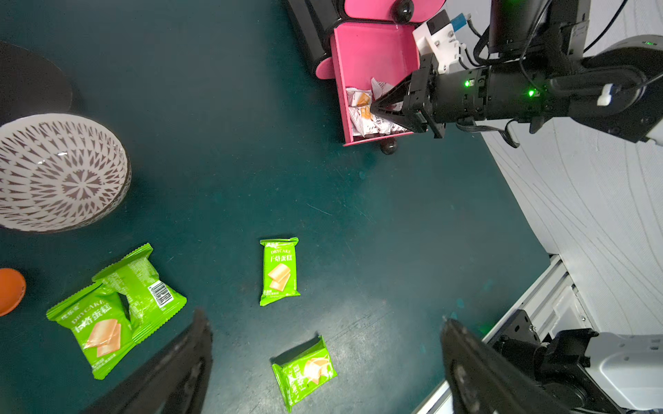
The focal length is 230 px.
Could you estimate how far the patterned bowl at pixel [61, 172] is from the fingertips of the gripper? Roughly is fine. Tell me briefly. Estimated at 341 mm.
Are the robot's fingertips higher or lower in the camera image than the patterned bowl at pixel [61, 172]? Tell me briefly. The robot's fingertips are lower in the camera image.
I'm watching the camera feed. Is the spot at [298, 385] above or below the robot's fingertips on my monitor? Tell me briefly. In the shot, the spot at [298, 385] is below the robot's fingertips.
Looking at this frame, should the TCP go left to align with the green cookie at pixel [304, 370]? Yes.
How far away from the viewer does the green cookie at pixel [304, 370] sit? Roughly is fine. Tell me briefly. I'd estimate 283 mm.
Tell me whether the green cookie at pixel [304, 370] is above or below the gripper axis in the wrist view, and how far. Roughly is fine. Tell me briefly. The green cookie at pixel [304, 370] is 214 mm down.
